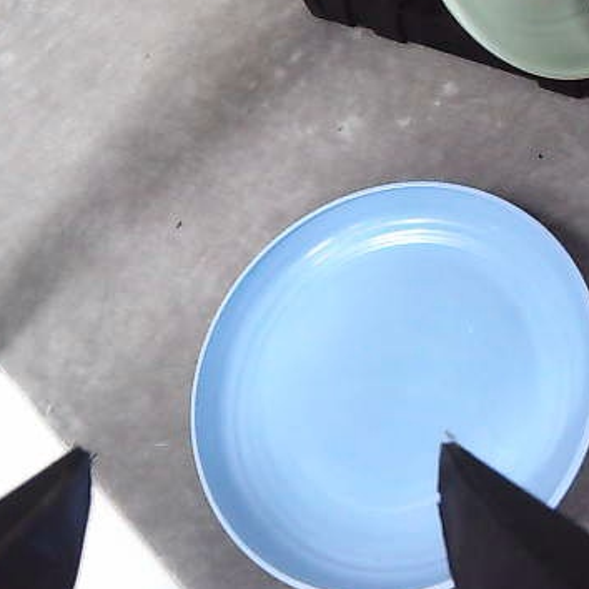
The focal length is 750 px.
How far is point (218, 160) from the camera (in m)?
0.50
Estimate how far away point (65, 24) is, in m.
0.69
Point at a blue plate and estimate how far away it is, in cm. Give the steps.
Location: (411, 316)
Opposite edges: (221, 523), (566, 253)
Apparent size = √((566 − 221)² + (523 − 253)²) = 438 px
Real size ≈ 19.7 cm
Distance = focal length × real size / apparent size = 750 × 19.7 / 438 = 33.7 cm
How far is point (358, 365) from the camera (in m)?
0.37
